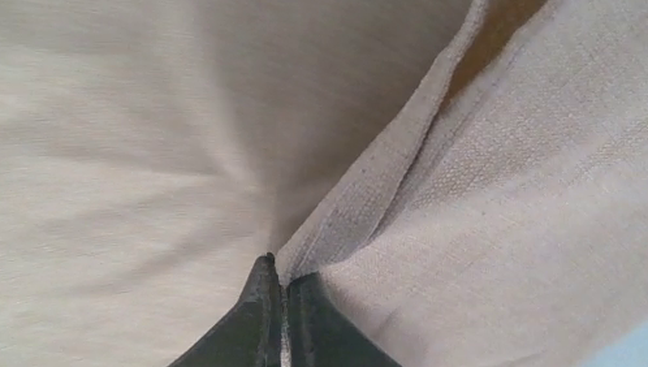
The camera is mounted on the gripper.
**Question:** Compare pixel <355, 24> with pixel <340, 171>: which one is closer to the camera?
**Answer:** Pixel <355, 24>.

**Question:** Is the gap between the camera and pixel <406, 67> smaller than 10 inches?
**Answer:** Yes.

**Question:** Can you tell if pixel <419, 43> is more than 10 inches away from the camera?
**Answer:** No.

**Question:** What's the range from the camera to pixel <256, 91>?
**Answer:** 5.4 inches.

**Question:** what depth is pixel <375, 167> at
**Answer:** 6.1 inches.

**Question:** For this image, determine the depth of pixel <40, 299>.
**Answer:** 6.2 inches.

